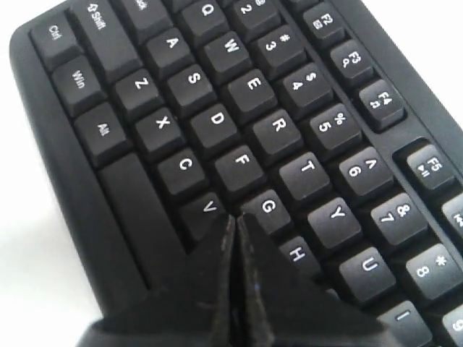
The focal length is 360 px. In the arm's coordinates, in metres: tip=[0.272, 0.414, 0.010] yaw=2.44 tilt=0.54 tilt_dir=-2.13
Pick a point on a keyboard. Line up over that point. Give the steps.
Keyboard: at (179, 113)
Going straight down, the gripper lands at: (235, 259)
Offset right in the picture ≈ -0.023 m
Offset up in the picture ≈ 0.054 m
Picture right, in the arm's axes = (cos(yaw), sin(yaw)) = (cos(2.44), sin(2.44)) = (-0.764, 0.645)
Picture up, in the arm's axes = (-sin(yaw), cos(yaw)) = (-0.645, -0.764)
Move = offset right × picture right + offset up × picture up = -0.023 × (-0.764, 0.645) + 0.054 × (-0.645, -0.764) = (-0.017, -0.056) m
New position = tip + move = (0.272, 0.414) + (-0.017, -0.056) = (0.255, 0.358) m
Length of the move = √((-0.017)² + (-0.056)²) = 0.059 m
Lined up already (within 0.02 m)? 0.059 ≥ 0.02, so no
